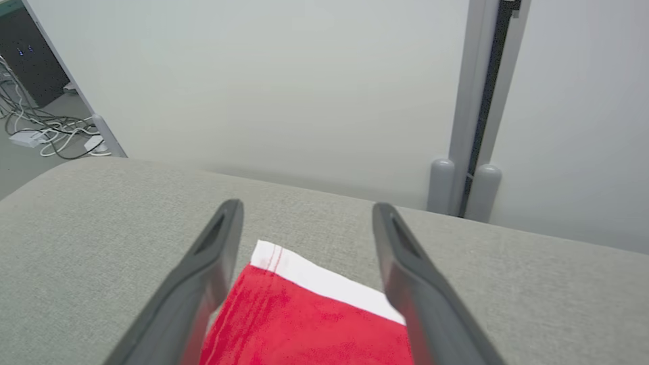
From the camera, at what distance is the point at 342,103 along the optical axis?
58.4 centimetres

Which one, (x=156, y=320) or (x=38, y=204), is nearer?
(x=156, y=320)

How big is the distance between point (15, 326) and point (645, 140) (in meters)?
0.735

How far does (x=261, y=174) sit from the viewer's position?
0.802 m

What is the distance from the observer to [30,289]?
0.300m

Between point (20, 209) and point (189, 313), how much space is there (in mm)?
522

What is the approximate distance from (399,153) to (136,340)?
57.2cm

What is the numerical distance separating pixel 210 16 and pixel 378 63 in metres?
0.314

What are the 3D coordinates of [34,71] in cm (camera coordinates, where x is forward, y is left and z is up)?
(162.5, 150.2, 57.6)

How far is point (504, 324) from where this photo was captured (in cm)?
23.0

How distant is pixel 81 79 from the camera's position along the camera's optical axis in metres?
0.873

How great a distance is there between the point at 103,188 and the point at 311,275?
1.217ft

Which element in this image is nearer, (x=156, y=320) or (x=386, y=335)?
(x=156, y=320)

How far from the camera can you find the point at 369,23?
1.577ft

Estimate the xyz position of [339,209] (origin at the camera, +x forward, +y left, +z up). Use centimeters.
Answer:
(35.5, -1.5, -2.9)

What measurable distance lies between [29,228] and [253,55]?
42.7 centimetres

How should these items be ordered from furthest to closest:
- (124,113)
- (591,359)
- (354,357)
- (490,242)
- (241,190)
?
(124,113), (241,190), (490,242), (591,359), (354,357)

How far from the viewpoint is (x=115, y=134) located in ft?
3.233

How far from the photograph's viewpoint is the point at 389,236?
3.59 inches

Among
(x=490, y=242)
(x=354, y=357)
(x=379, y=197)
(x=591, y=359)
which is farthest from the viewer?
(x=379, y=197)

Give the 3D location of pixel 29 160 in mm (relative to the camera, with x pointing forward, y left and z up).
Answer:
(1350, 1276, 97)

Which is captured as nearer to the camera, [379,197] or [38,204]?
[38,204]

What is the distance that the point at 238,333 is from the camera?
189 millimetres
